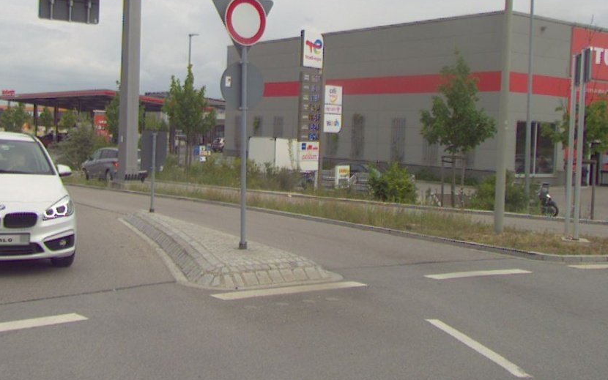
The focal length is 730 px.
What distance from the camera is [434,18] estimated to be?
142 feet

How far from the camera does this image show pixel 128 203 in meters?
17.7

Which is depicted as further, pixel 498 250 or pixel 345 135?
pixel 345 135

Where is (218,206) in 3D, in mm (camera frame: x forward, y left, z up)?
(18065, 2121, -391)

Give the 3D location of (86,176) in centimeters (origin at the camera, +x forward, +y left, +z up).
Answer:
(2951, 906, 53)

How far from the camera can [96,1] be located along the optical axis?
25.4m

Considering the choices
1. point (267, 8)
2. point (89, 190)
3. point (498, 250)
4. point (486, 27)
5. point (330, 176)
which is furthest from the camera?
point (486, 27)

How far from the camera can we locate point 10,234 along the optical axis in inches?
286

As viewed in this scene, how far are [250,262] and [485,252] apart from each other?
14.2 ft

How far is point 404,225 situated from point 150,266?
6.83m

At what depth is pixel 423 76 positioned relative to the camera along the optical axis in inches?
1728

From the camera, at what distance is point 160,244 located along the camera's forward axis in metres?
10.2

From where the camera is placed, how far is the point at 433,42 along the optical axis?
4330cm

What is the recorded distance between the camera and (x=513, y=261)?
10.2 metres

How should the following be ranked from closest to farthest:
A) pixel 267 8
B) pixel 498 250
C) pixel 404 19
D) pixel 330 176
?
pixel 267 8, pixel 498 250, pixel 330 176, pixel 404 19

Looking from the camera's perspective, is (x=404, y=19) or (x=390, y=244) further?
(x=404, y=19)

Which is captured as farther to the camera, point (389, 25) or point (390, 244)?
point (389, 25)

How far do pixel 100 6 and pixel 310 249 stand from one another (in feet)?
59.9

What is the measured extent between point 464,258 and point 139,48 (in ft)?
60.6

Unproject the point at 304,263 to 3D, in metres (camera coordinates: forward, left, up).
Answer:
(8.43, 0.02, -0.80)

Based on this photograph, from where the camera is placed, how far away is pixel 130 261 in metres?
8.49

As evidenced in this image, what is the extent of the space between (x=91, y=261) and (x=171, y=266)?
3.38 feet

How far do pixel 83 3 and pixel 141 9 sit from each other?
2.09 metres
